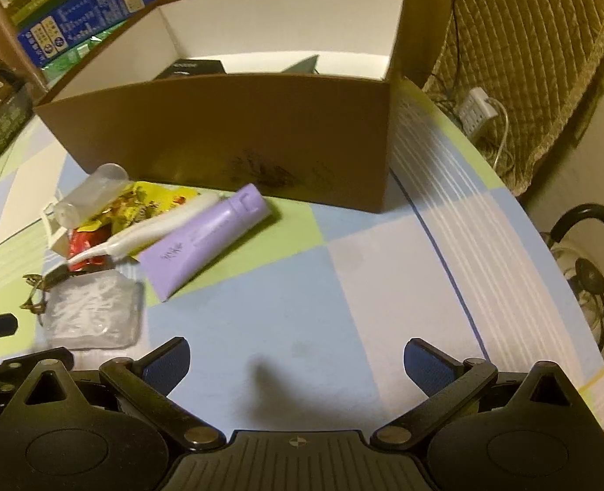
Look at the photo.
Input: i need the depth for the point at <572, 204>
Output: 58.2 centimeters.
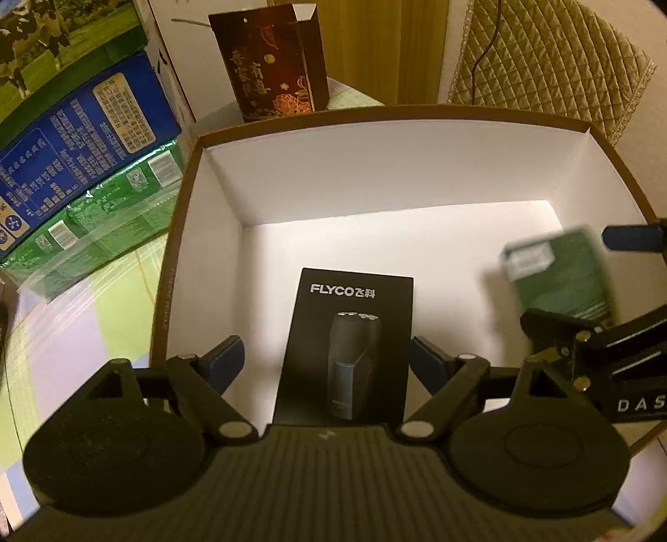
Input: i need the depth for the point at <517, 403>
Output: 6.2 centimeters.
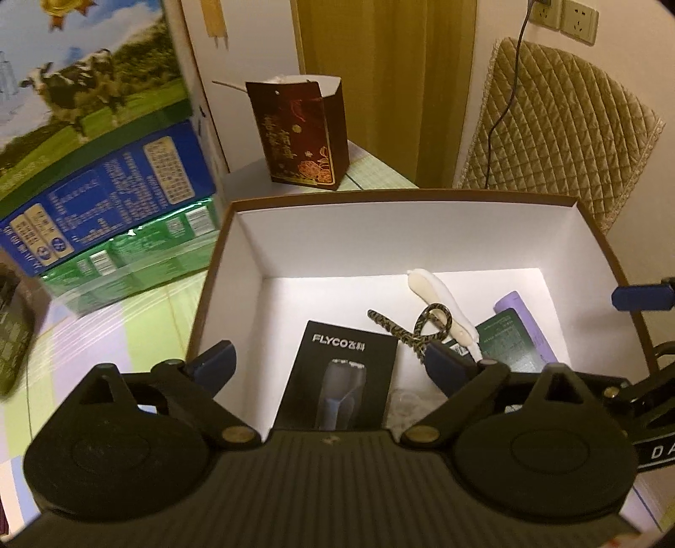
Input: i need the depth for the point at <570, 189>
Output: 53.4 centimeters.
